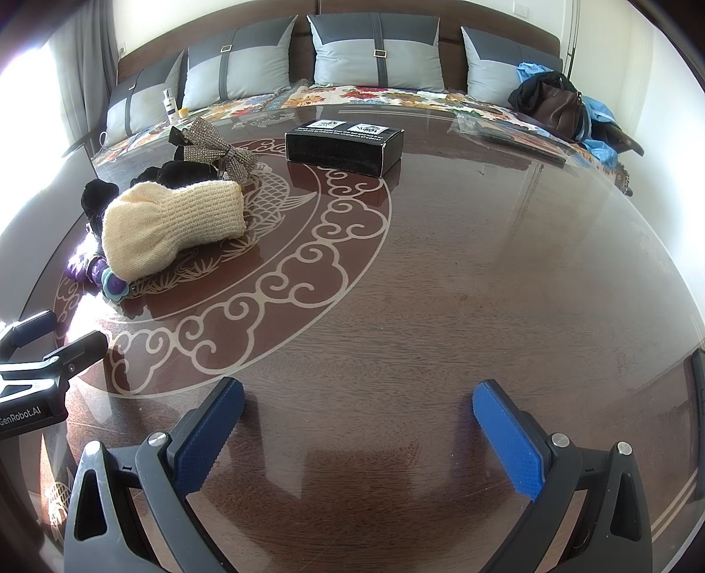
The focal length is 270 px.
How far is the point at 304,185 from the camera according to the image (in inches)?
8.36

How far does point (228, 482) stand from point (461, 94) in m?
1.403

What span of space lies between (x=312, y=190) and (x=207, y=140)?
10.2 cm

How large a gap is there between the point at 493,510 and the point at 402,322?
0.336 feet

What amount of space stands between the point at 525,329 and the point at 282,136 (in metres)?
0.343

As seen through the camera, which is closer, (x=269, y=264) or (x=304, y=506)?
(x=304, y=506)

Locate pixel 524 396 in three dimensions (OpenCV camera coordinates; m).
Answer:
(0.082, 0.047, 0.108)

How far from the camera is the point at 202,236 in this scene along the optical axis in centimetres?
14.9

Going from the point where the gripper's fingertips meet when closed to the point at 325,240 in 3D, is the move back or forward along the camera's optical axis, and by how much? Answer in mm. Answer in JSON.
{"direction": "forward", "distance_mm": 40}

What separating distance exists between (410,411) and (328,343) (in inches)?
1.93

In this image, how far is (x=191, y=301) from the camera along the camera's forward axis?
0.141 m

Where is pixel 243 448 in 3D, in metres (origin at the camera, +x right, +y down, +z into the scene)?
(-0.048, 0.063, 0.097)

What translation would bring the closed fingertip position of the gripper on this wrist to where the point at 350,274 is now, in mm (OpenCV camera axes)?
(-5, -52, 24)

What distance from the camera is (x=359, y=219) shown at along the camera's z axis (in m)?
0.183

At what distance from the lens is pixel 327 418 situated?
0.349 ft

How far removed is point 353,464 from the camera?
3.73 inches

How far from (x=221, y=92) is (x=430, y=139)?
110.6cm

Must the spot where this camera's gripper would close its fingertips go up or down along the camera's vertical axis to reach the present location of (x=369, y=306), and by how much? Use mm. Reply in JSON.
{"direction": "up", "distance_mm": 34}

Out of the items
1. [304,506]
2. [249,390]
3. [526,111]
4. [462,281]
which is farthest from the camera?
[526,111]

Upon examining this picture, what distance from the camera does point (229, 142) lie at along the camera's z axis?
301 millimetres

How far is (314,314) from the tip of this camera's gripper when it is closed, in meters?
0.038

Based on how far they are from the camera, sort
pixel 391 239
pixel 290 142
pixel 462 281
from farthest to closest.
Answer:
pixel 290 142 → pixel 391 239 → pixel 462 281

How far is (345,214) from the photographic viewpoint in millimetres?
186

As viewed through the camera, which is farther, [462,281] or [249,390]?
[462,281]

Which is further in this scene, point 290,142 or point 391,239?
point 290,142

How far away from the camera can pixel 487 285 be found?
14.9cm

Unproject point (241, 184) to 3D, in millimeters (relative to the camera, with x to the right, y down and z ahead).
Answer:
(-108, -110, 220)
